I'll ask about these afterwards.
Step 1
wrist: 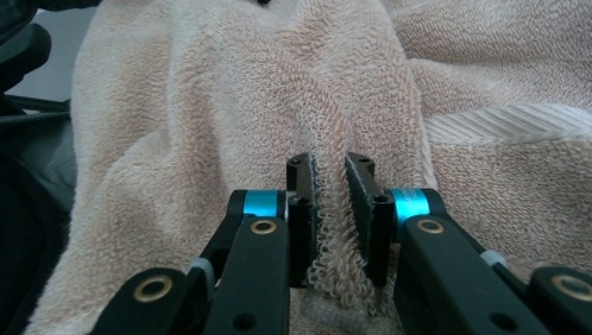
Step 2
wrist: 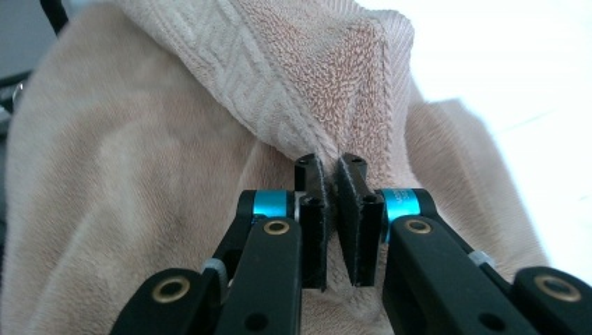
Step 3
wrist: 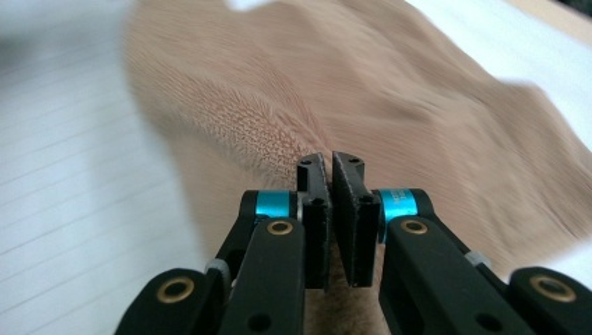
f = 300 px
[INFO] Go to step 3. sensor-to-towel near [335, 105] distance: 23.9 cm.
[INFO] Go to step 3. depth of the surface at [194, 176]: 21.0 cm.
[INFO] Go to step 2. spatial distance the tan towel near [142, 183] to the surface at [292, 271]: 13.9 cm.
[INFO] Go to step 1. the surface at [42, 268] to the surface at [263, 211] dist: 28.3 cm.
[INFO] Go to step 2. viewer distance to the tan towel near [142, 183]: 16.7 cm.
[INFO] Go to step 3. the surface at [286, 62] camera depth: 26.7 cm.
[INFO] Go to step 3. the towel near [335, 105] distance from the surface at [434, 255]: 18.9 cm.
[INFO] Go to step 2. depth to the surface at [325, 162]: 11.2 cm.
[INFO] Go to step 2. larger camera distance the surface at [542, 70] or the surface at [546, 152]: The surface at [542, 70].
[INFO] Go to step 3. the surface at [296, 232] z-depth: 7.1 cm.
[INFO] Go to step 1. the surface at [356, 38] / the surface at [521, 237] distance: 12.1 cm.
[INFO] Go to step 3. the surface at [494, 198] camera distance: 19.3 cm.
